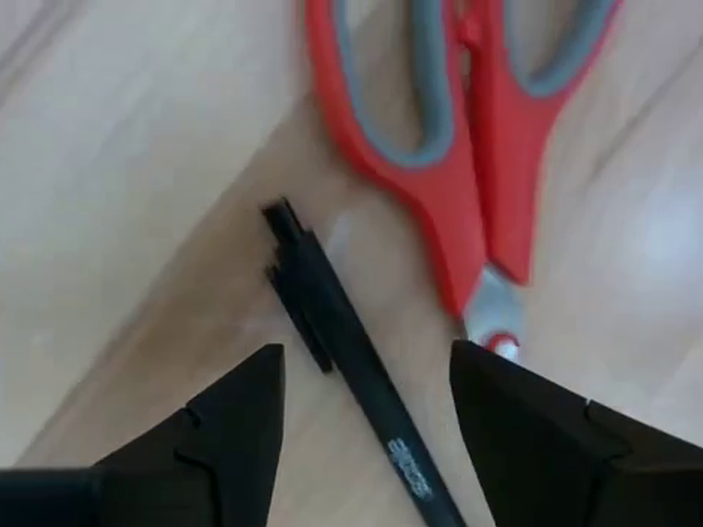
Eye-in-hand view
Query: To shift a digital zoom from framing the black pen seen at <305, 281> to framing the scissors seen at <463, 181>, which horizontal direction must the view pan in the image, left or right? Return JSON.
Result: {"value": "right"}
Query: Which side of the black pen seen at <305, 281> is the midpoint between the scissors seen at <463, 181> and the black pen seen at <305, 281>, right or left? Return JSON.
Result: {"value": "right"}
